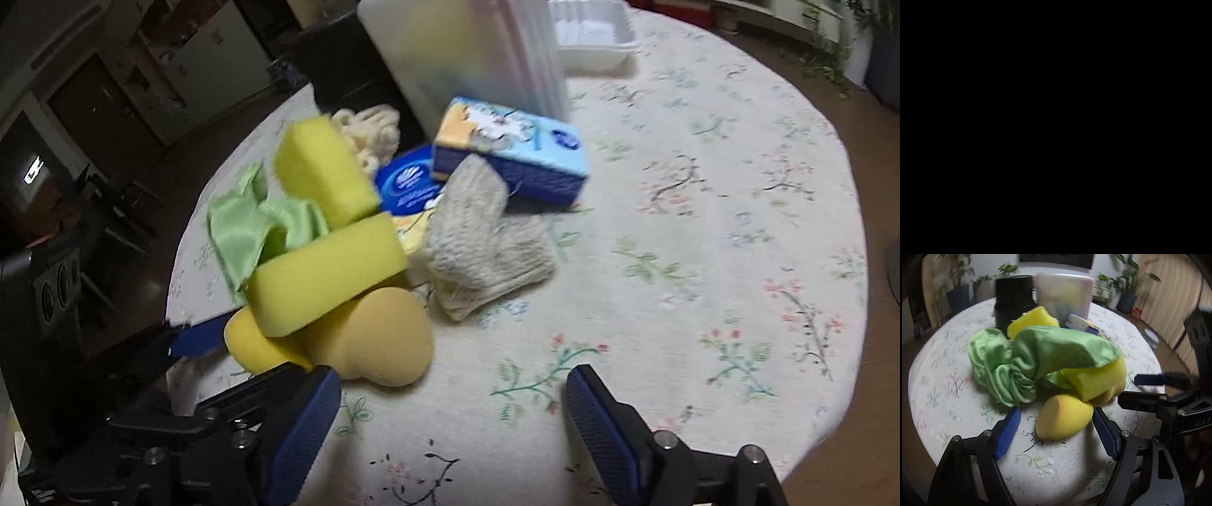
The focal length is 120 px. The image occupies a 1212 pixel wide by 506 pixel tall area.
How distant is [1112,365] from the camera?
0.08 m

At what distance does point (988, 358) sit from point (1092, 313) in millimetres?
358

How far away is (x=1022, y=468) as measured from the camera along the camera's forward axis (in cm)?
8.2

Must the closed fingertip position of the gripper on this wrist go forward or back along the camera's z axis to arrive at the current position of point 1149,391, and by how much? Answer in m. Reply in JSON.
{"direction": "forward", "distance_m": 0.029}

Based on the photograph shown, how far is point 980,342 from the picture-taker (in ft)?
0.34

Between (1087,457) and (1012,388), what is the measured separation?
0.312 feet

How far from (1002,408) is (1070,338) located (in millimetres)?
101

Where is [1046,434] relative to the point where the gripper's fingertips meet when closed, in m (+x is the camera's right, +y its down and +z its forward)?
(-0.007, 0.010, -0.043)

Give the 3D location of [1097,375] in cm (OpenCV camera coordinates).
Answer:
(3.0, -0.2, 8.5)

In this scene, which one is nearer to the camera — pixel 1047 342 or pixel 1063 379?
pixel 1047 342

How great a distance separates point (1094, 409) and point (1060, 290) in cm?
17.7

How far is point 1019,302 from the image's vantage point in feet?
0.50

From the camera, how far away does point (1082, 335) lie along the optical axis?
78 millimetres

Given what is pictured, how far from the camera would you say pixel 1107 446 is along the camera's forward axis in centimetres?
6.8

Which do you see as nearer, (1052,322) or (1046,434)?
(1046,434)

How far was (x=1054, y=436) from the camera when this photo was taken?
0.284 feet

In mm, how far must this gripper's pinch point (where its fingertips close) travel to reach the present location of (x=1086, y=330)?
116

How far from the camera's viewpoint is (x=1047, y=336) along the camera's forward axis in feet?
0.24

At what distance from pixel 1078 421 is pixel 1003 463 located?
0.265 feet

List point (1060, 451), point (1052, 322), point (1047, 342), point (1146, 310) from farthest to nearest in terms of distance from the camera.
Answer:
point (1146, 310) > point (1052, 322) > point (1060, 451) > point (1047, 342)

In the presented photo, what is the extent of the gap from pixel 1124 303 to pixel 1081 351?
2750mm

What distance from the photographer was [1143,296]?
1704 mm

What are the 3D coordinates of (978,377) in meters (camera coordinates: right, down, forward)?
(-0.076, -0.001, 0.098)

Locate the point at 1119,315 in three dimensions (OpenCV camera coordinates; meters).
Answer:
(1.219, -1.215, 1.847)

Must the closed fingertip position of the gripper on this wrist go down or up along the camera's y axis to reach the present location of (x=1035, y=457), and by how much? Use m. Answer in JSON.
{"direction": "down", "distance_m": 0.038}

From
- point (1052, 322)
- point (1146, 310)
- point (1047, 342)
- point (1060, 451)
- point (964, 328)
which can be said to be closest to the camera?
point (1047, 342)
